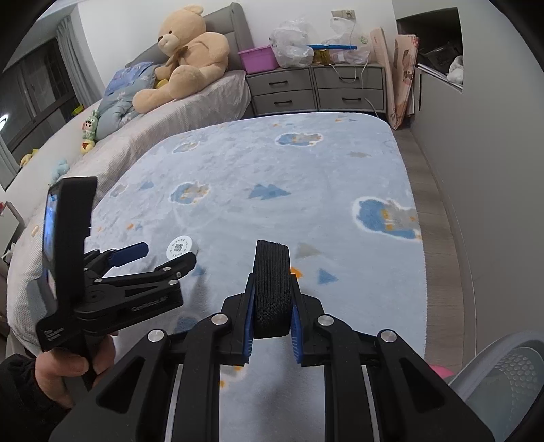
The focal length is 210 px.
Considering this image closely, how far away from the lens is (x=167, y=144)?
0.54 m

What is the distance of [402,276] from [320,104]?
1.40 meters

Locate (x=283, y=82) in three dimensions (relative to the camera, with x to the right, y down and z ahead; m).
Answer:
(0.074, -0.975, 1.153)

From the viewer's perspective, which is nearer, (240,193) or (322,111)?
(240,193)

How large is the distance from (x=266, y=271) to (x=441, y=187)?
3.371ft

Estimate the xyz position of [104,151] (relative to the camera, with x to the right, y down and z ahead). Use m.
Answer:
(-0.683, -0.313, 0.605)

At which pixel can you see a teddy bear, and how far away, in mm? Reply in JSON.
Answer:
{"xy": [187, 57], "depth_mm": 990}

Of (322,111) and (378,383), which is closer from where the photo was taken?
(378,383)

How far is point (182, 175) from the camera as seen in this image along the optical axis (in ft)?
1.22

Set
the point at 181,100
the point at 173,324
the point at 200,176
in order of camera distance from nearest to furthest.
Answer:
the point at 173,324 < the point at 200,176 < the point at 181,100

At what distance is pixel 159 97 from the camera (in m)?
0.96

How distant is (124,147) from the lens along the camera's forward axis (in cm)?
56.5

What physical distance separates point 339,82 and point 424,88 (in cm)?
54.8

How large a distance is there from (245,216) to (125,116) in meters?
1.64

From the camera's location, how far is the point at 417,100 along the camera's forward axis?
0.86 m

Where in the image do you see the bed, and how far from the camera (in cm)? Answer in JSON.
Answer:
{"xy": [153, 122], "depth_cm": 67.9}

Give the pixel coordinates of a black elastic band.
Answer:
(272,285)

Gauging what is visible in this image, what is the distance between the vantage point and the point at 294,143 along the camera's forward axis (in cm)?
34.3

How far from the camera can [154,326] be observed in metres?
0.18

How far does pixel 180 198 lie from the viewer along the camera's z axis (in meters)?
0.32
